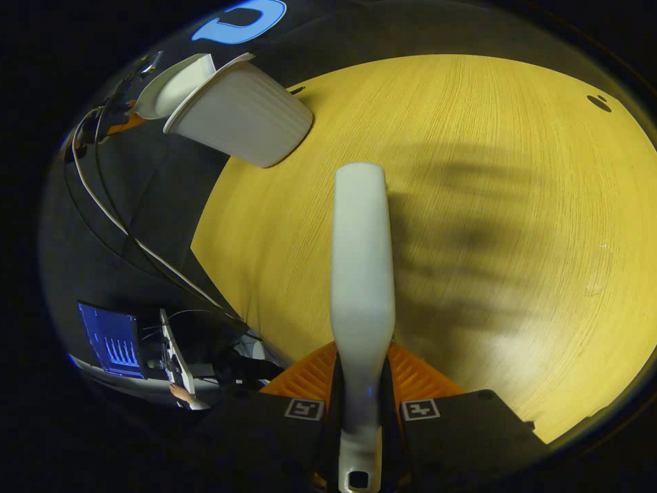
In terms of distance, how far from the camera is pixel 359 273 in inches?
4.17

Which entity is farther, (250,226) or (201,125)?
(250,226)

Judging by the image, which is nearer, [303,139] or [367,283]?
[367,283]

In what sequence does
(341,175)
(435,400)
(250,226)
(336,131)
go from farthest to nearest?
(250,226)
(336,131)
(341,175)
(435,400)

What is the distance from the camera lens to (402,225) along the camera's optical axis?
21.3 centimetres

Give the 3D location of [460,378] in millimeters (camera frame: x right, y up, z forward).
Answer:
(122, -145, 144)

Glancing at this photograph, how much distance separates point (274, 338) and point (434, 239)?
0.905 feet

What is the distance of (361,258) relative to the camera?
108 mm

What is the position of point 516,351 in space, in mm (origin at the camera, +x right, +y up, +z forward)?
(163, -108, 117)

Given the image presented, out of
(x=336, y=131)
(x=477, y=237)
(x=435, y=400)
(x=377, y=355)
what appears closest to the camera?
(x=435, y=400)

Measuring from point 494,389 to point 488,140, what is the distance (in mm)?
300

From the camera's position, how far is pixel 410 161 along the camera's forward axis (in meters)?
0.220

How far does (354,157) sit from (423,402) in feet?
0.969

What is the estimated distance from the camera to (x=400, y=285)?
0.667ft

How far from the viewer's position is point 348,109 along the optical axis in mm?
302

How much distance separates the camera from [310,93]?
1.314ft

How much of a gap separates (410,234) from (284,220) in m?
0.194

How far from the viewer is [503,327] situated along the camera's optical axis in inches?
5.21

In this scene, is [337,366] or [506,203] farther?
[506,203]

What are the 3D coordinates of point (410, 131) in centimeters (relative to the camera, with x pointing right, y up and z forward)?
(9.7, 16.8, 22.7)

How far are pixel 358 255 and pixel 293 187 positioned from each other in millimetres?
258

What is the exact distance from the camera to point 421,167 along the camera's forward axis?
0.210 m

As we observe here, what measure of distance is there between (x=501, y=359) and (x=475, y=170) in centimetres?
21.5
